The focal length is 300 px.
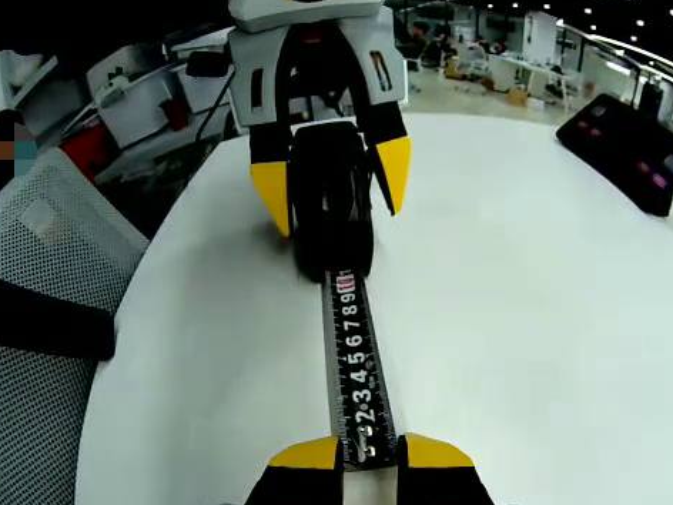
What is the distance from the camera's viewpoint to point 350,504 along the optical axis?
0.312 feet

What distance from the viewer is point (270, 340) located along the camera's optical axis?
169 millimetres

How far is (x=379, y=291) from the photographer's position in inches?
7.28

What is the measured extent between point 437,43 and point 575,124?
501.9 centimetres

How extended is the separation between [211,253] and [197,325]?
78mm

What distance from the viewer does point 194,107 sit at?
42.96 inches

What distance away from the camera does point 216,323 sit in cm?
18.6

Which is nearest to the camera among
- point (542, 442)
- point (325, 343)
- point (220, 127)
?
point (542, 442)

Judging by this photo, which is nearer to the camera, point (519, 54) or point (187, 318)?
point (187, 318)

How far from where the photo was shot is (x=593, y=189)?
0.824 ft

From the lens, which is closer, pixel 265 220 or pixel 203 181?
pixel 265 220

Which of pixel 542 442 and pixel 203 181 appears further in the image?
pixel 203 181

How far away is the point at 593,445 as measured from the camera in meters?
0.085

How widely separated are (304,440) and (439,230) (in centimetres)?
17.3

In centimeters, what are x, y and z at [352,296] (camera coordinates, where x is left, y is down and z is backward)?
(-0.9, 2.5, -16.9)

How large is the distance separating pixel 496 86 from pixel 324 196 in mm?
4321

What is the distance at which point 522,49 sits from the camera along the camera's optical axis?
128.83 inches

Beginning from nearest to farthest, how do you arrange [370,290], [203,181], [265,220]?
[370,290]
[265,220]
[203,181]

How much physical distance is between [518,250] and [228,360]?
21.0 centimetres

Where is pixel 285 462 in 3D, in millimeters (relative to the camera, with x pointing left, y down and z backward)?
(17, 62, -74)

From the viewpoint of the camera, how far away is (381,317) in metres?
0.170

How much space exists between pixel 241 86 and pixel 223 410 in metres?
0.177

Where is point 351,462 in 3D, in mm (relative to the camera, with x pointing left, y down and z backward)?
(-4, 84, -100)
